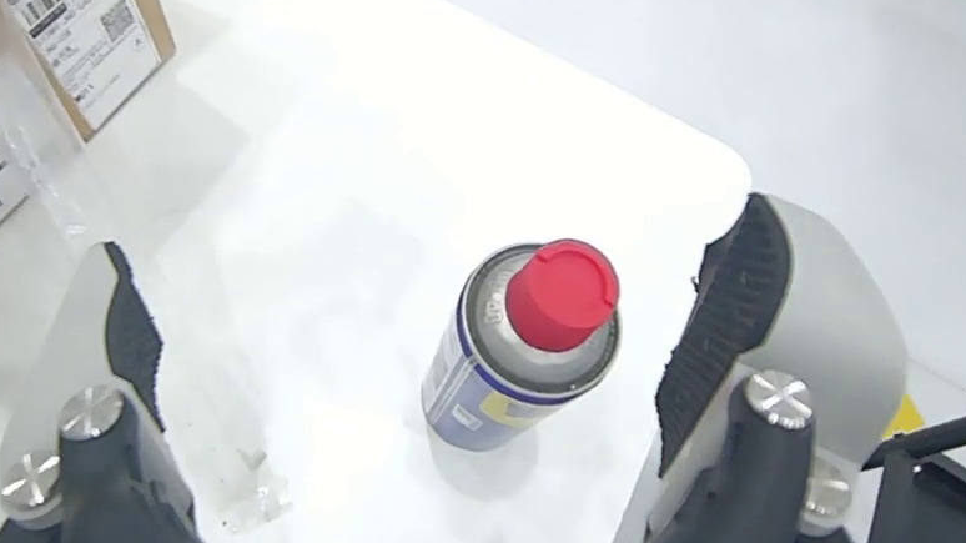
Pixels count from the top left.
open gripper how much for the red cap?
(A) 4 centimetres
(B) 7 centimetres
A
